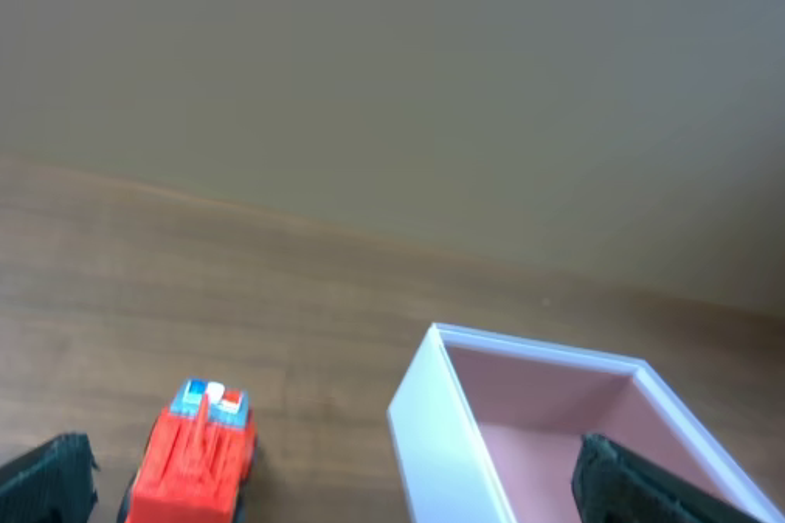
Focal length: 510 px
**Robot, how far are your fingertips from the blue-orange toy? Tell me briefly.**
16.8 cm away.

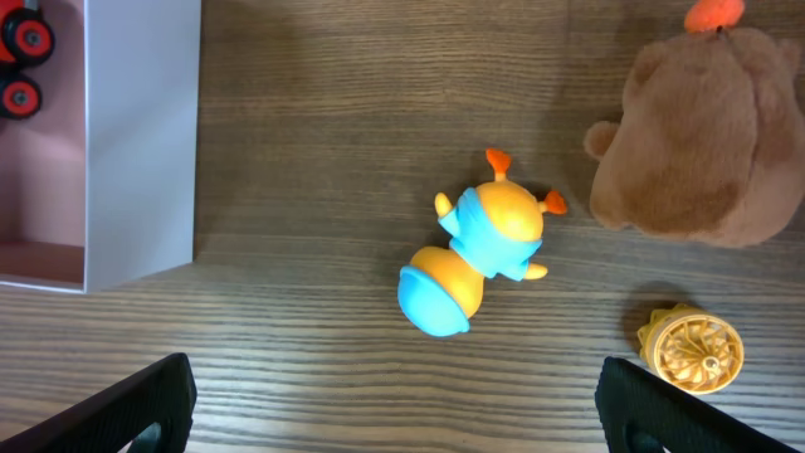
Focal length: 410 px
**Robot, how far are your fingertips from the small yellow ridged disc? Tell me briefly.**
23.1 cm away.

